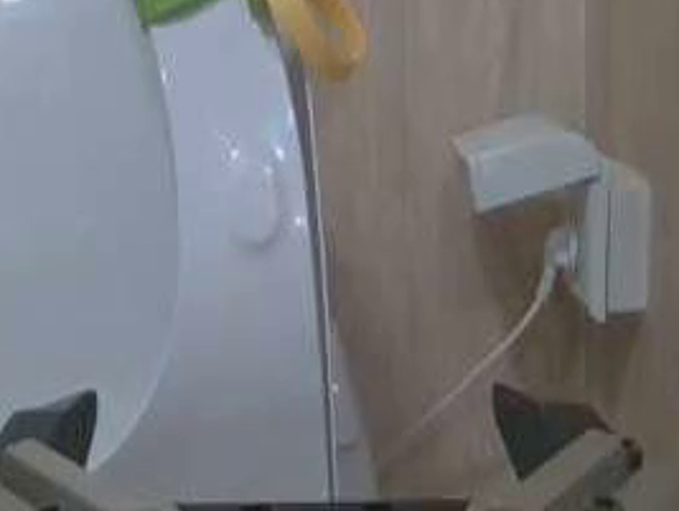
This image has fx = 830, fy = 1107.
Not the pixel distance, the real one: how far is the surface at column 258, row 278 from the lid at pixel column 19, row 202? ~7.2 in
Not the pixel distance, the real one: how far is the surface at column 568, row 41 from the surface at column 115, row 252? ~19.2 in
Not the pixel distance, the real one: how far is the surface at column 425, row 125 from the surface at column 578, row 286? ~7.1 in
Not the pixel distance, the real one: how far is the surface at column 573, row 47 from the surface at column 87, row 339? ~20.4 in
